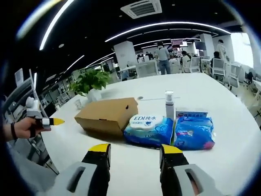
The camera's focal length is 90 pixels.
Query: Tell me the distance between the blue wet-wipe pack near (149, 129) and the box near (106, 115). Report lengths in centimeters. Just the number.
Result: 15.9
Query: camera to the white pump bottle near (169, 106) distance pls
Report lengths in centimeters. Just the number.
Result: 27.1
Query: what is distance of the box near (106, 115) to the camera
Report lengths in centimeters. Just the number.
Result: 29.8
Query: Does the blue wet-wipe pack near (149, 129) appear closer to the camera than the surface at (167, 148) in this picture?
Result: No.
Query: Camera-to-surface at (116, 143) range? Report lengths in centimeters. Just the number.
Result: 28.8
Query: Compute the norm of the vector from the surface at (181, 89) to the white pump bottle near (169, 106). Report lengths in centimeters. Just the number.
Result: 33.3
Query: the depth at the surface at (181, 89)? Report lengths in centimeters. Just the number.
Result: 51.7
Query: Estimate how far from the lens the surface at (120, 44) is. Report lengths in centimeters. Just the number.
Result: 445.6
